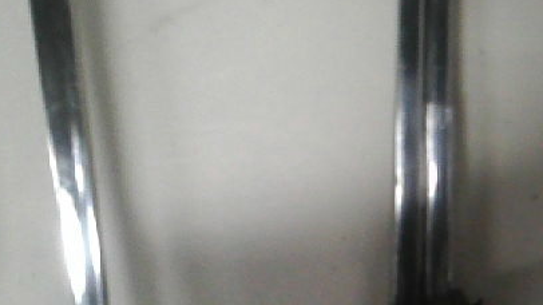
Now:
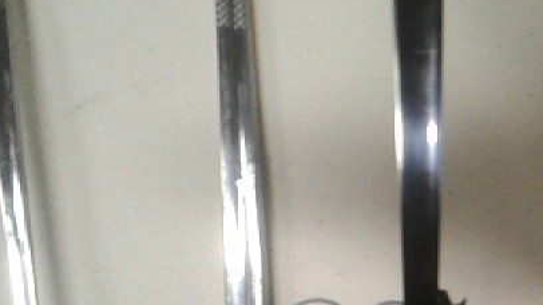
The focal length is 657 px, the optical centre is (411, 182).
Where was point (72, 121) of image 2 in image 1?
[159, 38]
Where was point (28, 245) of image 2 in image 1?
[92, 229]
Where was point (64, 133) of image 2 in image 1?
[146, 57]
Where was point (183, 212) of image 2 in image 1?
[326, 180]
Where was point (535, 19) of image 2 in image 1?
out of view
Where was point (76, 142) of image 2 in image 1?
[165, 72]
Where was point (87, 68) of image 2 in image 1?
out of view
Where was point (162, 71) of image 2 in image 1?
out of view
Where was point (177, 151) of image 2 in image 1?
[319, 87]
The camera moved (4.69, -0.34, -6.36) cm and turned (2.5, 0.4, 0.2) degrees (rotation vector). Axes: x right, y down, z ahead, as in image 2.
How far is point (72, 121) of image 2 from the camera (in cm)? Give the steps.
Same point in image 1: (159, 38)
Lens distortion: small
With the camera's turn undone = (159, 38) rotated by (-2.5, -0.4, -0.2) degrees = (155, 68)
Disparity in x = 155 - 72 = 83 px
Pixels from centre = 155 - 411 = -256 px
Depth = (focal length × move right - pixels from centre × move ahead) / disparity = (657 × 4.69 - (-256) × (-6.36)) / 83 = (3081.33 - 1628.16) / 83 = 1453.17 / 83 = 17.5 cm
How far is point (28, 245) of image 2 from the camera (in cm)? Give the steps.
Same point in image 1: (92, 229)
Lens distortion: small
With the camera's turn undone = (92, 229) rotated by (-2.5, -0.4, -0.2) degrees = (85, 259)
Disparity in x = 85 - 28 = 57 px
Pixels from centre = 85 - 411 = -326 px
Depth = (focal length × move right - pixels from centre × move ahead) / disparity = (657 × 4.69 - (-326) × (-6.36)) / 57 = (3081.33 - 2073.36) / 57 = 1007.97 / 57 = 17.7 cm
